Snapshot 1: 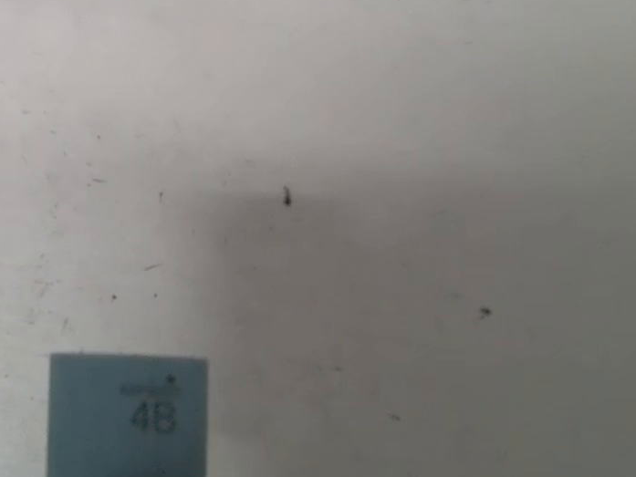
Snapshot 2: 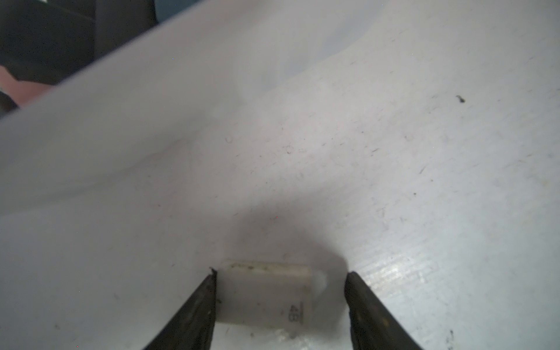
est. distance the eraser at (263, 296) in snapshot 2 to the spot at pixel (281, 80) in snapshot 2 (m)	0.09
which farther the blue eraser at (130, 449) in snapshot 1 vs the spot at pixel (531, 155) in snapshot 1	spot at pixel (531, 155) in snapshot 1
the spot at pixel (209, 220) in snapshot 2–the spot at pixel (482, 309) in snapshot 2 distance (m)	0.13
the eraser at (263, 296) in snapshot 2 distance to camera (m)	0.09
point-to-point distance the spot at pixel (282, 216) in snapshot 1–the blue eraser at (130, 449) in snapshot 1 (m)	0.08
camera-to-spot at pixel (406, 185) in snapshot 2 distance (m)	0.09
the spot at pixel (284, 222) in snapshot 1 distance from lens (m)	0.16
